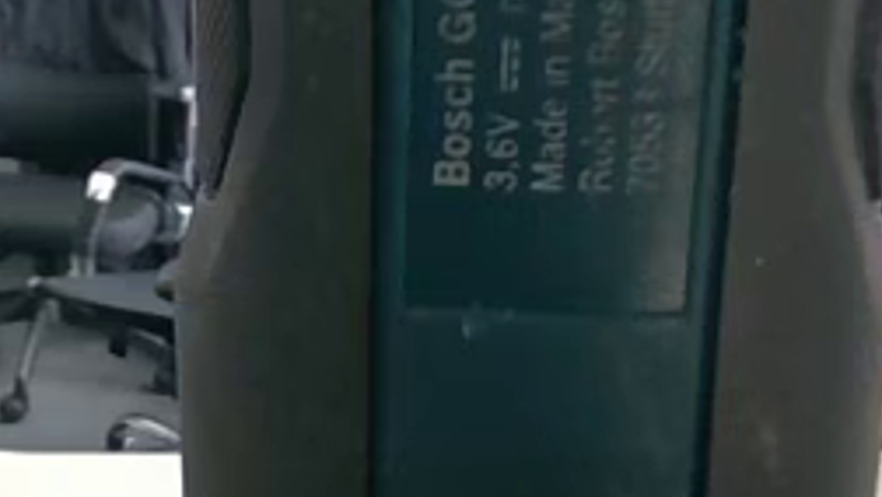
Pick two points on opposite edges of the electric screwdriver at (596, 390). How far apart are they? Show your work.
True size: about 3.5 cm
Opposite edges: (183, 389), (879, 392)
Apparent size = sqrt((879 - 183)^2 + (392 - 389)^2) = 696 px
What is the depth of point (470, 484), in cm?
6.4
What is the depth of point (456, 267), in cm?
6.2
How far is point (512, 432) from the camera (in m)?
0.063
